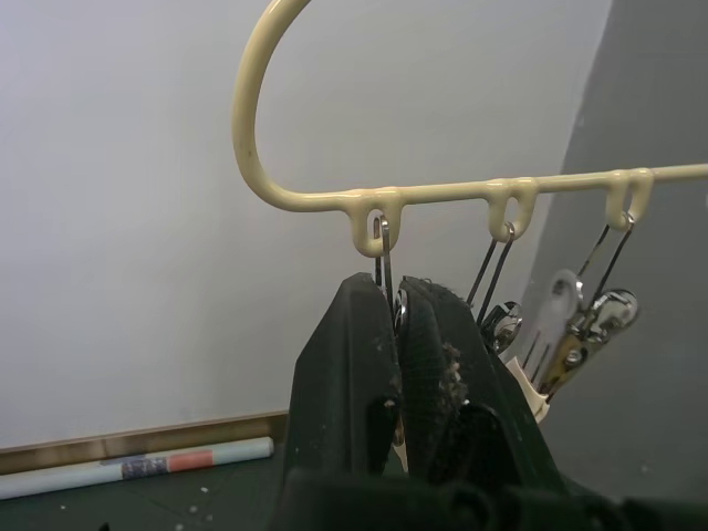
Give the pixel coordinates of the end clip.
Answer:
[383, 248]

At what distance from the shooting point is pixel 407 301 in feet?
0.293

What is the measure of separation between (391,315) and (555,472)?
0.037 metres

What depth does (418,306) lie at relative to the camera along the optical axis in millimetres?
83

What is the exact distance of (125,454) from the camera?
38.63 inches

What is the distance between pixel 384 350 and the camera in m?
0.070

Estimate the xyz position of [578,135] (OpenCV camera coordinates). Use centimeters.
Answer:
(47.7, -27.4, 90.7)

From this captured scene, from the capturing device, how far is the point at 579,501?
0.051 m

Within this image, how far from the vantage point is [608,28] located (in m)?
0.811

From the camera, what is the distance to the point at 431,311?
0.260ft

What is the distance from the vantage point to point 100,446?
95.0 centimetres

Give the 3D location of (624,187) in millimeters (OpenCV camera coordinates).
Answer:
(101, -29, 159)
